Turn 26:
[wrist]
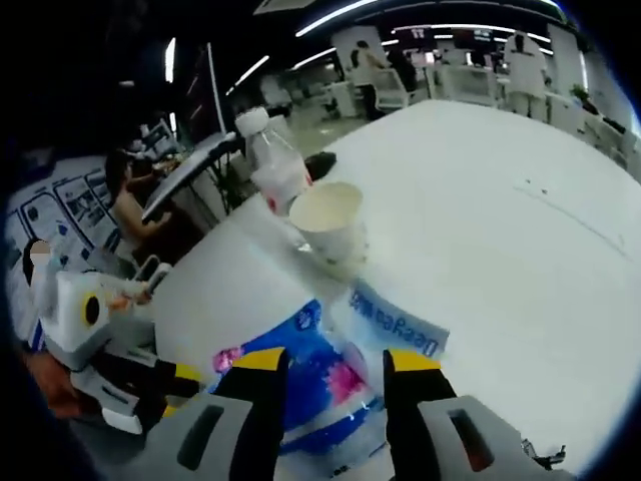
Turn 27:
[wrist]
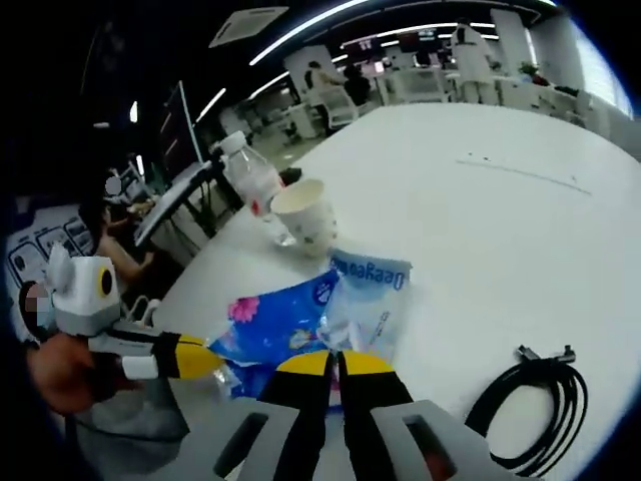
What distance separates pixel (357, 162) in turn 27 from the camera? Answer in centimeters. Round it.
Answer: 44 cm
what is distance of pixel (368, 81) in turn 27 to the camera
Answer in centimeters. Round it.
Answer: 220 cm
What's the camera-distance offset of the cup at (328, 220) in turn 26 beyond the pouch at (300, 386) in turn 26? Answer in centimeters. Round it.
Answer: 4 cm
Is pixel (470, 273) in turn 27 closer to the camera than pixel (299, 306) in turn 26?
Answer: yes
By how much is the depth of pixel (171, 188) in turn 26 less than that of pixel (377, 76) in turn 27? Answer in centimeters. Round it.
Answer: 203 cm
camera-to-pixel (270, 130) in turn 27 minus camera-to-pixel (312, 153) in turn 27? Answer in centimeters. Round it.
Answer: 351 cm
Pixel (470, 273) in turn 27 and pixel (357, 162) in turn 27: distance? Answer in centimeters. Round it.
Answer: 35 cm
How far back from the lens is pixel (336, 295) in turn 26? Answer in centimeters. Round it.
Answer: 21 cm
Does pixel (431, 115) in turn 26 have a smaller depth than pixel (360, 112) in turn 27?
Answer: yes
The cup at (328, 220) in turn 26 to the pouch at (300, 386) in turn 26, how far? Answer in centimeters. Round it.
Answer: 13 cm
